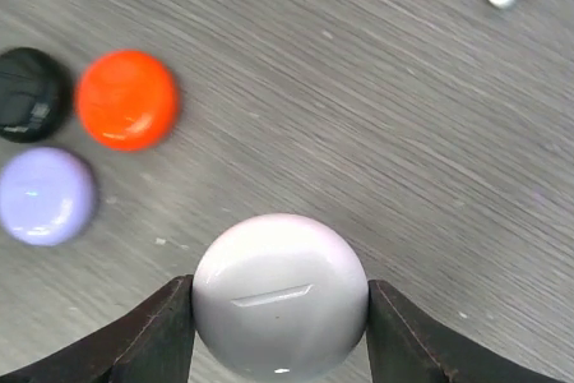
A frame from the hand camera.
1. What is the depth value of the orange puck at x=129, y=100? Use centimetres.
23.6 centimetres from the camera.
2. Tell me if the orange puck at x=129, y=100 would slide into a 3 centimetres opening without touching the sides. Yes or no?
no
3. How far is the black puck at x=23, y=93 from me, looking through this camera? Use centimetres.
Close to 24.6 centimetres.
